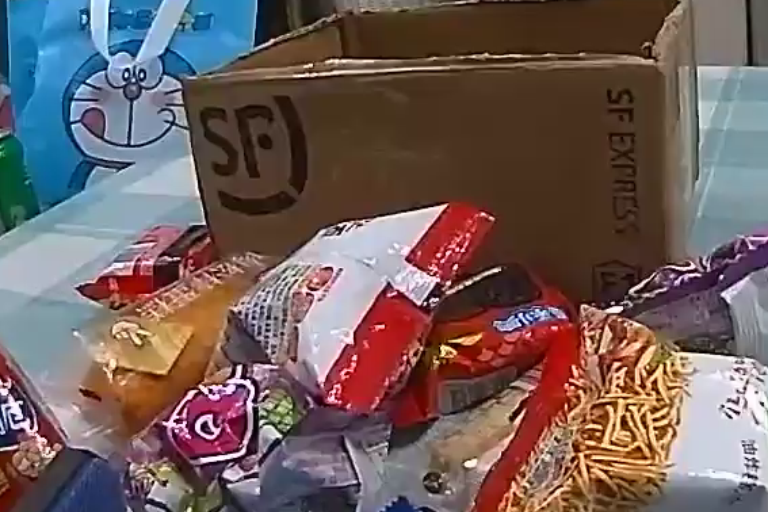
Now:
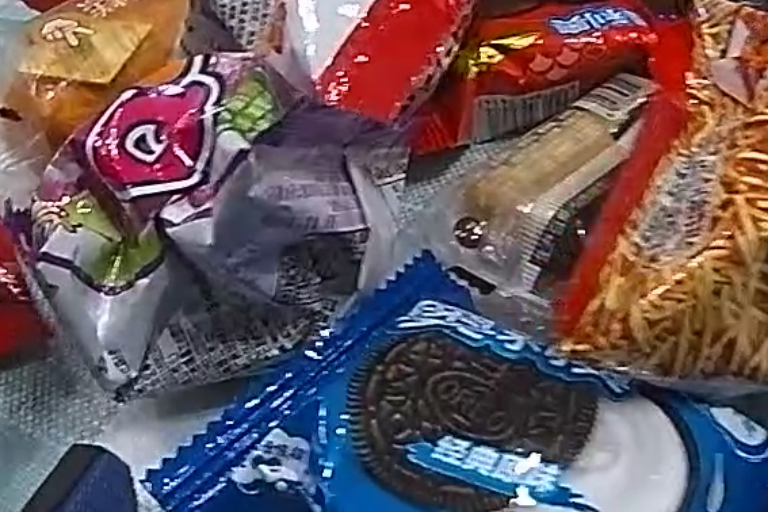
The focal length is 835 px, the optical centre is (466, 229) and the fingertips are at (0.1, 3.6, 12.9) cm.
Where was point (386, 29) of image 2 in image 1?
[368, 344]
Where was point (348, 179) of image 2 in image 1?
[345, 451]
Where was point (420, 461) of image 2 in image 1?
out of view
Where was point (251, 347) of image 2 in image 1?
out of view
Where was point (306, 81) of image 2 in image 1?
[314, 385]
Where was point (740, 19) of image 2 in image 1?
[607, 325]
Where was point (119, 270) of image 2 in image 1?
[193, 511]
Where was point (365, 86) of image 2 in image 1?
[354, 387]
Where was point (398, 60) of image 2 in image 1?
[378, 365]
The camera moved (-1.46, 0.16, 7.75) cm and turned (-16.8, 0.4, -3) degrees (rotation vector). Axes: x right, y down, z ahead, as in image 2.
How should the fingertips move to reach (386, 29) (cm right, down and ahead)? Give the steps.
In image 1: (368, 344)
Lens distortion: too large to triangulate
Estimated depth ≈ 16.7 cm
Right of the camera = (x - centre x) * depth / focal length = (386 - 466) * 16.7 / 835 = -1.6 cm
Down from the camera = (y - centre y) * depth / focal length = (29 - 229) * 16.7 / 835 = -4.0 cm
From the fingertips = (right, down, depth) - fingertips = (-1.6, -4.0, 16.7) - (0.1, 3.6, 12.9) = (-1.7, -7.6, 3.8) cm
Is that point where the fingertips would close? no
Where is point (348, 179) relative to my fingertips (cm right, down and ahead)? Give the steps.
In image 1: (345, 451)
Lens distortion: too large to triangulate
Estimated depth ≈ 14.8 cm
Right of the camera = (x - centre x) * depth / focal length = (348 - 466) * 14.8 / 835 = -2.1 cm
Down from the camera = (y - centre y) * depth / focal length = (179 - 229) * 14.8 / 835 = -0.9 cm
From the fingertips = (right, down, depth) - fingertips = (-2.1, -0.9, 14.8) - (0.1, 3.6, 12.9) = (-2.2, -4.5, 1.9) cm
Is that point where the fingertips would close? no
